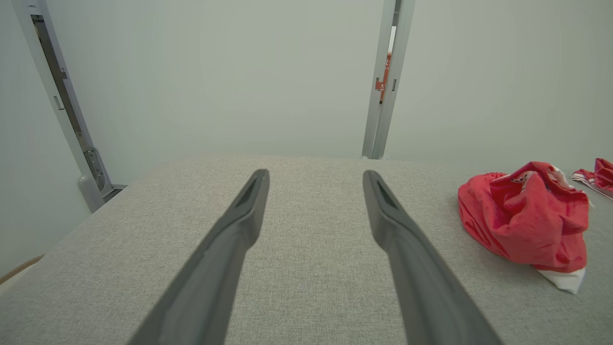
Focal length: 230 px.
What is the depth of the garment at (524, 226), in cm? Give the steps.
Real size ≈ 10.5 cm
Edges: (508, 258), (555, 167)
Apparent size = √((555 - 508)² + (258 - 167)²) = 102 px
Depth = focal length · real size / apparent size = 230 · 10.5 / 102 = 23.7 cm
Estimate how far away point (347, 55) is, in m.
0.678
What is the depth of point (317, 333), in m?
0.199
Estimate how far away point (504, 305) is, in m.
0.218
